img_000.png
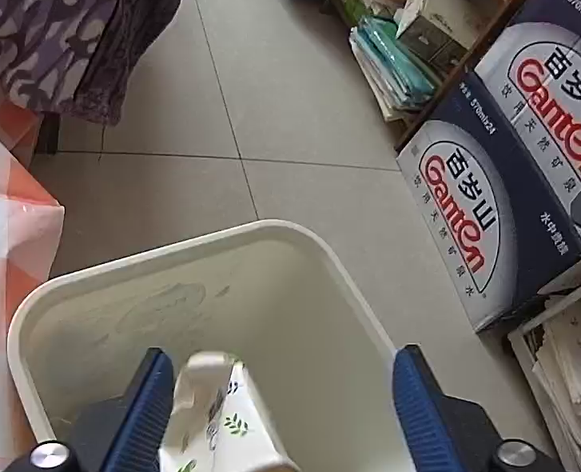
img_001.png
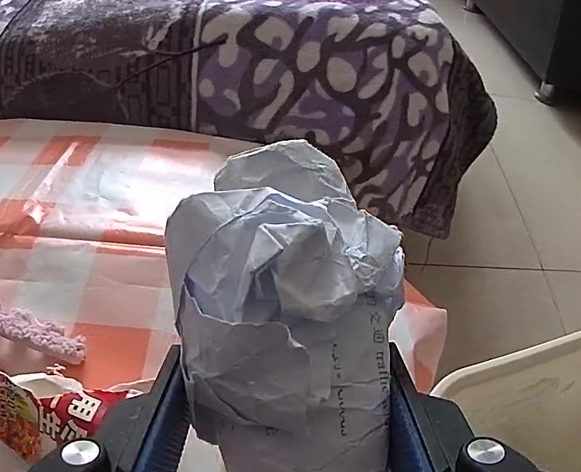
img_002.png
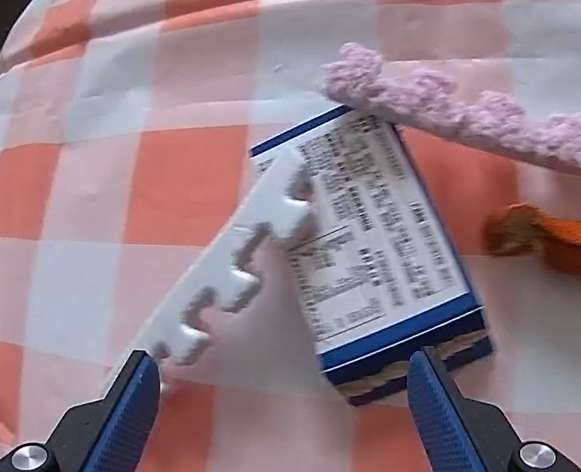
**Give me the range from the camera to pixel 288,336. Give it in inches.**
7.3 inches

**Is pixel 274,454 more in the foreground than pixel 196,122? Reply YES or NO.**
YES

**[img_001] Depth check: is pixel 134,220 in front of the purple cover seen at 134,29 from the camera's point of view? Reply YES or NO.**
YES

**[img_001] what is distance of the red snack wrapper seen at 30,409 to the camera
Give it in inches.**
8.3 inches

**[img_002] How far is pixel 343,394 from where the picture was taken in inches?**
6.5 inches

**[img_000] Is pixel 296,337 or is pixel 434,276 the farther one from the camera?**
pixel 434,276

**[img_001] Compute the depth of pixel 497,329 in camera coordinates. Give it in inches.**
24.9 inches

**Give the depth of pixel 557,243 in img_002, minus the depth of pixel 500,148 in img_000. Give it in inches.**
-21.4 inches

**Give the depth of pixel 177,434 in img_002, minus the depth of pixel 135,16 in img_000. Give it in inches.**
-11.3 inches

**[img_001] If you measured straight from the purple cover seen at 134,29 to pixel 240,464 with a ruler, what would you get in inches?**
19.8 inches

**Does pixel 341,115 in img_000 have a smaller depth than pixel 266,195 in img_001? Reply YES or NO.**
NO

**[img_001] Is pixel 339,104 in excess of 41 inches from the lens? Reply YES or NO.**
NO

